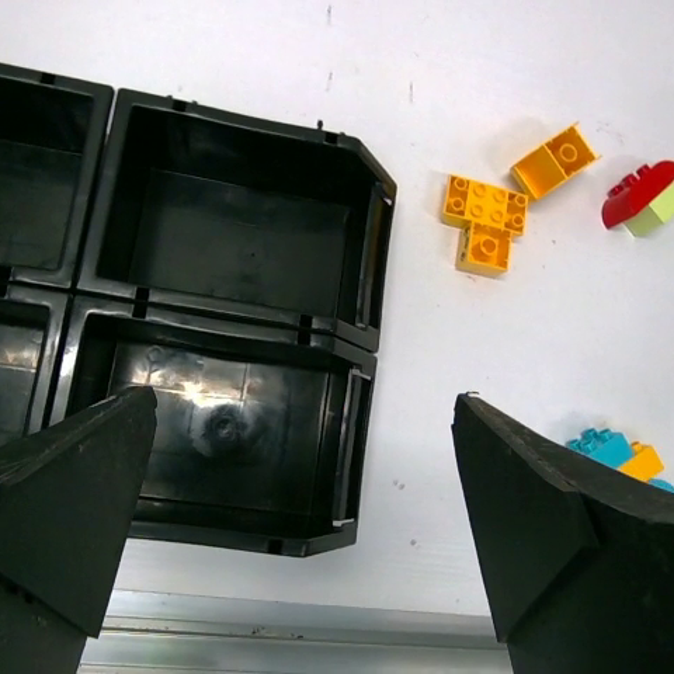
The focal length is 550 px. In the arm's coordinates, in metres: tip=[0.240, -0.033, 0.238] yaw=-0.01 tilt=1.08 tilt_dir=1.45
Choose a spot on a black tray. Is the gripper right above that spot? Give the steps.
Black tray: pixel (256, 464)
Where the gripper would land: (248, 427)
Gap right in the image ≈ 0.005 m
Gap up in the image ≈ -0.024 m
Image right, in the arm's axes = (cos(yaw), sin(yaw)) = (cos(-0.01), sin(-0.01)) = (1.000, -0.010)
Image up, in the arm's axes = (-sin(yaw), cos(yaw)) = (0.010, 1.000)
Move = gap right × image right + gap up × image up = 0.005 × (1.000, -0.010) + (-0.024) × (0.010, 1.000) = (0.005, -0.024) m
Target = tip + move = (0.240, -0.033) + (0.005, -0.024) = (0.245, -0.057) m
Length of the move = √(0.005² + (-0.024)²) = 0.025 m
Lined up (within 0.02 m)? 0.025 ≥ 0.02, so no
